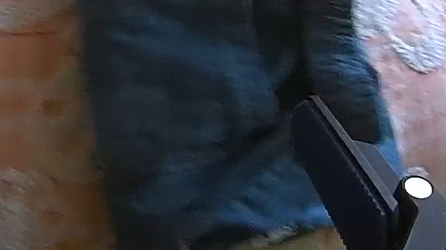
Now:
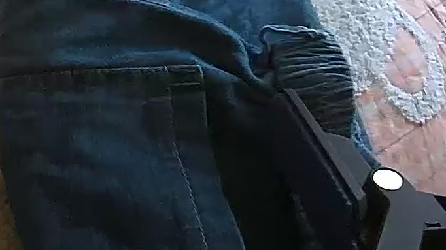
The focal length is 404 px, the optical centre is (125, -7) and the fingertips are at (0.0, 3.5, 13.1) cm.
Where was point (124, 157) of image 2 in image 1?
[182, 32]
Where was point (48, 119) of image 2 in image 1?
out of view
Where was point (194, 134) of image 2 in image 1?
[239, 16]
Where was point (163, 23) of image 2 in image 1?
out of view
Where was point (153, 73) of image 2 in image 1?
out of view
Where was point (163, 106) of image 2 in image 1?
out of view
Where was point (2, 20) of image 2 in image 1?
out of view
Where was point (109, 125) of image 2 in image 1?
[171, 6]
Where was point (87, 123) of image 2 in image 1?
[155, 2]
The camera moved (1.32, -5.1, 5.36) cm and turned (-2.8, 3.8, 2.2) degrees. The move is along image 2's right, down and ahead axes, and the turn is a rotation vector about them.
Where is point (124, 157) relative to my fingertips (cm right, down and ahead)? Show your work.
Match in image 1: (182, 32)
Lens distortion: noticeable, but triangulation still works here
Corrected for the turn = (182, 32) rotated by (2.8, -3.8, -2.2) degrees = (156, 10)
Parallax in y = 10 - 157 = -147 px
Pixels from centre = 10 - (-7) = 17 px
Depth = (focal length * move down - pixels from centre * move ahead) / parallax = (404 * (-5.1) - 17 * 5.36) / (-147) = (-2060.4 - 91.12) / (-147) = -2151.52 / (-147) = 14.6 cm
Right of the camera ~ 0.0 cm
Down from the camera ~ 6.3 cm
Offset = (right, down, depth) - fingertips = (0.0, 6.3, 14.6) - (0.0, 3.5, 13.1) = (0.0, 2.8, 1.5) cm
Between the fingers? no
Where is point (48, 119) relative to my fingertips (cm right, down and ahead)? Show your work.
Match in image 1: out of view, so can't triangulate
Depth ~ 14.3 cm
Right of the camera ~ -2.9 cm
Down from the camera ~ 4.7 cm
Offset = (right, down, depth) - fingertips = (-2.9, 4.7, 14.3) - (0.0, 3.5, 13.1) = (-2.9, 1.2, 1.2) cm
Between the fingers? maybe
